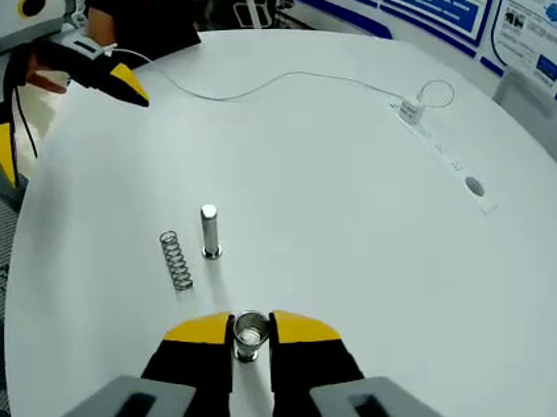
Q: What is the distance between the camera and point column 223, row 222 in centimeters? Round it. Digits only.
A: 26
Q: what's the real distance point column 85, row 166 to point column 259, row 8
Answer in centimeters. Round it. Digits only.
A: 229
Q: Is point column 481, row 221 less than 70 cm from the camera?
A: yes
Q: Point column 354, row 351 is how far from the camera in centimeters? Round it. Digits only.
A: 19
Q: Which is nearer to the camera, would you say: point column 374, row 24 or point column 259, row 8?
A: point column 259, row 8
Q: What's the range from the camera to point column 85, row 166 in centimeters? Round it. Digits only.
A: 27
